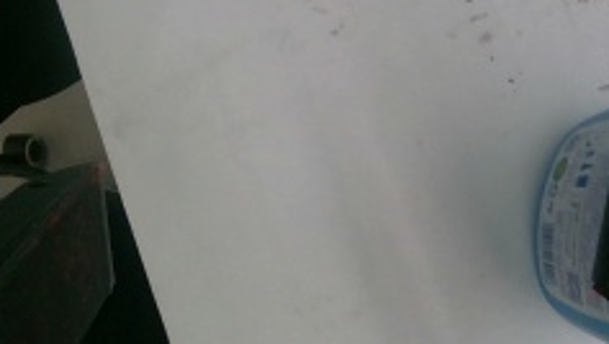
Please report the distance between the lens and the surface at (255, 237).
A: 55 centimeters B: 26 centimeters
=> B
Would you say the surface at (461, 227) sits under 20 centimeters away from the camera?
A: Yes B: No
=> B
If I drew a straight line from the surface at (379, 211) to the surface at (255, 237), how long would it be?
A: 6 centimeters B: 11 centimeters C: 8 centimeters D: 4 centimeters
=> A
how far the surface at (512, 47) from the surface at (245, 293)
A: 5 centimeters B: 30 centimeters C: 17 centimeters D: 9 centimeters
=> C
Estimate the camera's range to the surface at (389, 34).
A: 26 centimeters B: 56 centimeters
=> A
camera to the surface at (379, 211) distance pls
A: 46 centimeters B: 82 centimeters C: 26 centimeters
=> C
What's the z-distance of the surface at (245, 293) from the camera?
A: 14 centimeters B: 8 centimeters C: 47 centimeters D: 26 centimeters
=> D
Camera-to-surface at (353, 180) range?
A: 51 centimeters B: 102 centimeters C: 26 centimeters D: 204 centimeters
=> C
